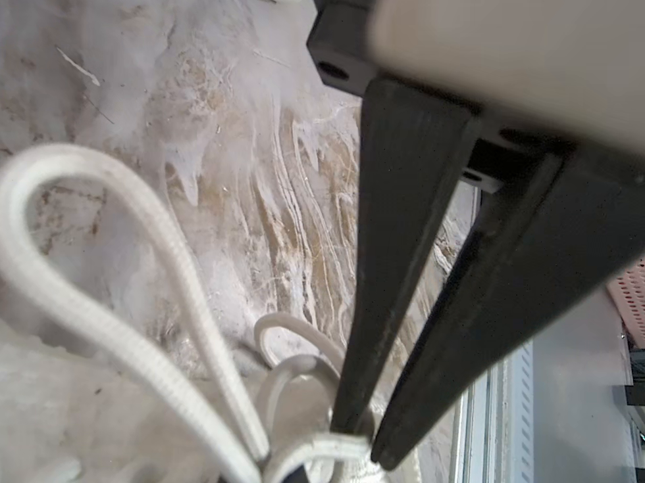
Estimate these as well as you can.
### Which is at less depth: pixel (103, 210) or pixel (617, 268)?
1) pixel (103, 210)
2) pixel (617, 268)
2

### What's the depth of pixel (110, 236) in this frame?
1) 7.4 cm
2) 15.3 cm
2

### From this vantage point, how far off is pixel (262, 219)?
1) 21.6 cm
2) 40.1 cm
1

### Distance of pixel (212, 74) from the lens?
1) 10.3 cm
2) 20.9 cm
2

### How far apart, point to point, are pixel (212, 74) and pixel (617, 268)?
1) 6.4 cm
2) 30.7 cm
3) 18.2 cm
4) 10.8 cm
3

